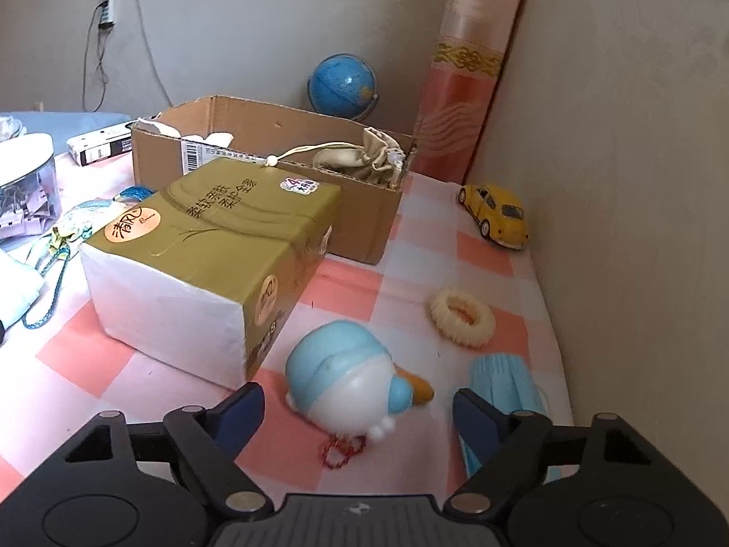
| farther one between the tissue pack and the cream scrunchie | the cream scrunchie |
| the blue-and-white round toy at (345, 385)_width | 4.9 centimeters |
| the cream scrunchie_width | 4.7 centimeters |
